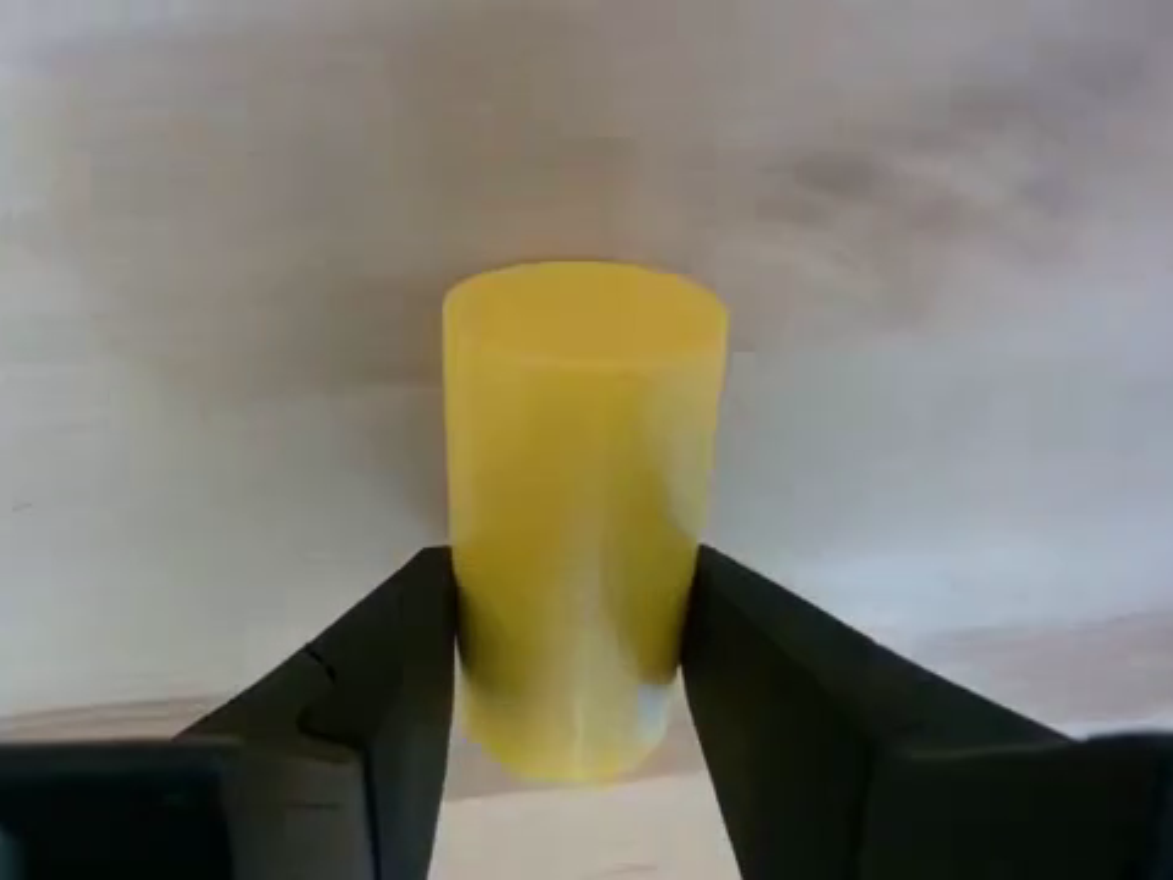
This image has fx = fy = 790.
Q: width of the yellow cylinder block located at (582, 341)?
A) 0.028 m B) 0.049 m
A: A
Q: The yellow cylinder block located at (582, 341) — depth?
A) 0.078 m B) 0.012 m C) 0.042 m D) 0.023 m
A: A
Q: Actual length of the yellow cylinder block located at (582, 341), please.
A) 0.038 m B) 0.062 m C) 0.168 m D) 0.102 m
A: B
